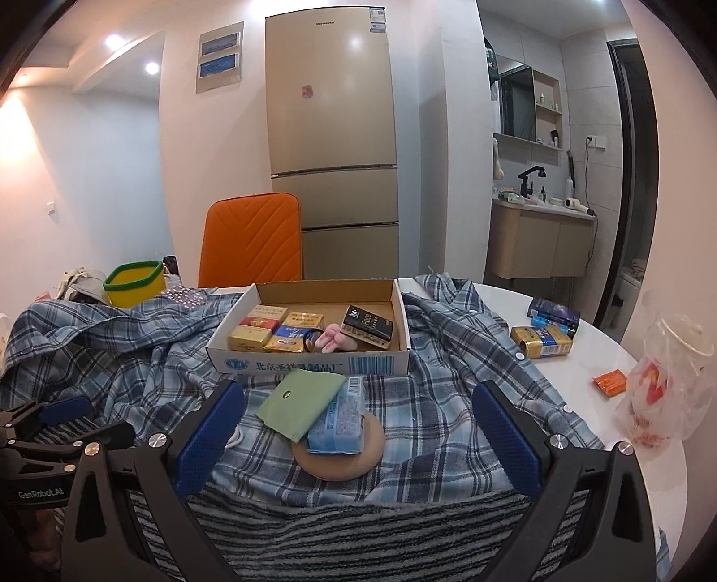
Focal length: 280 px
Prompt: Please report the distance between the lens and the grey striped cloth at (358, 537). Report lengths in mm. Return JSON.
Response: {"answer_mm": 114}

Prompt: From this vantage point, how far off is the spot at pixel (550, 118)? Report lengths in mm. Return JSON.
Response: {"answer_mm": 1238}

Prompt: Please report the distance between the lens and the blue checked shirt at (448, 403). Report lengths in mm. Return JSON.
Response: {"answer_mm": 256}

Prompt: Which is closest to the camera between the spot at pixel (376, 406) and the spot at pixel (379, 217)? Return JSON.
Response: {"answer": "spot at pixel (376, 406)"}

Prompt: which one is more distant the spot at pixel (303, 321) or the spot at pixel (190, 160)
Return JSON.
Response: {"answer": "spot at pixel (190, 160)"}

